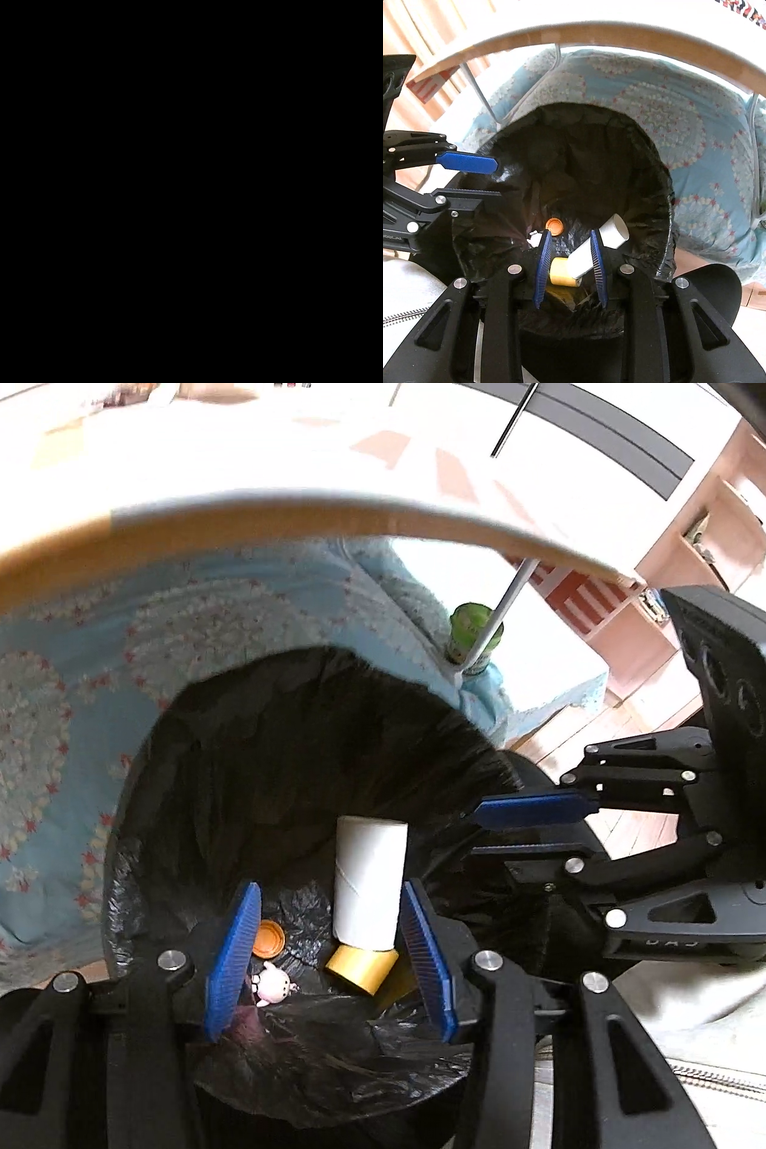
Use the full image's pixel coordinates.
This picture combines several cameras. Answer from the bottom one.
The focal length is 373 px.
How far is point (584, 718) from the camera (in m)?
1.353
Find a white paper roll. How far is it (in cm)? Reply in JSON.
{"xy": [368, 889], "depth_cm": 27.5}
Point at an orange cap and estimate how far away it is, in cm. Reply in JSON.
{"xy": [268, 938], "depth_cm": 27.5}
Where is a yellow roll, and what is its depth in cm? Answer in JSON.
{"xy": [361, 969], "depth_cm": 26.5}
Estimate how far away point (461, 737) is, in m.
0.213
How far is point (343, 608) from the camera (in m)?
0.451
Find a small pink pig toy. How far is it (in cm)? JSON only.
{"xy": [275, 984], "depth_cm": 25.8}
